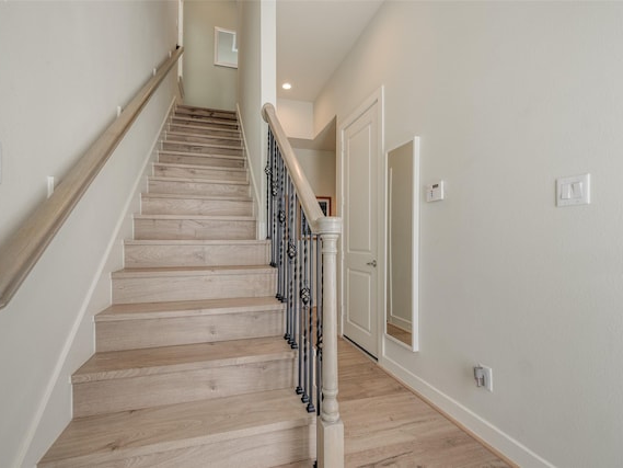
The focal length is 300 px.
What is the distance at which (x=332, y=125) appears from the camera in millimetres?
4046

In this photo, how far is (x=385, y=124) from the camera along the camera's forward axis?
2614 mm

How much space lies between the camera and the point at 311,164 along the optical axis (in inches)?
202

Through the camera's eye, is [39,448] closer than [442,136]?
Yes

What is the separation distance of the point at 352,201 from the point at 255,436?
2.50 meters

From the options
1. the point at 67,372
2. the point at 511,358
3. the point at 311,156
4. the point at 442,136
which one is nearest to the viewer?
the point at 67,372

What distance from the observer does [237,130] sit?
12.8ft

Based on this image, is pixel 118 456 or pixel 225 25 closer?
pixel 118 456

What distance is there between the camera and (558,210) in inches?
54.0

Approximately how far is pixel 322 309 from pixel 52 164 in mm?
1073

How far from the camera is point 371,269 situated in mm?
2843

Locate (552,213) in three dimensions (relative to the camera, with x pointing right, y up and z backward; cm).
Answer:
(107, 9, -139)

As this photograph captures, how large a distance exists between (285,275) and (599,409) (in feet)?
4.72

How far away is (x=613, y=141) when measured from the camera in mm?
1193

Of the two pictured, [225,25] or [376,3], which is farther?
[225,25]

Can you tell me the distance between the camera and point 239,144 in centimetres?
357

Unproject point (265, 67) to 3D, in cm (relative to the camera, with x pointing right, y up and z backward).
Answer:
(-34, 123, -221)

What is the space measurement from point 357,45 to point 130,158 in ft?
8.23

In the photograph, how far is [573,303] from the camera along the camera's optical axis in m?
1.32

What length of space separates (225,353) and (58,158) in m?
1.02

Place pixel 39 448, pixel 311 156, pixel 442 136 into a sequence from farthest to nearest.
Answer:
pixel 311 156 → pixel 442 136 → pixel 39 448

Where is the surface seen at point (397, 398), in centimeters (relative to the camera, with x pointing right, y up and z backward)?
(59, -113, -211)

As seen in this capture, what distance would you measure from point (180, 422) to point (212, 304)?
572 millimetres
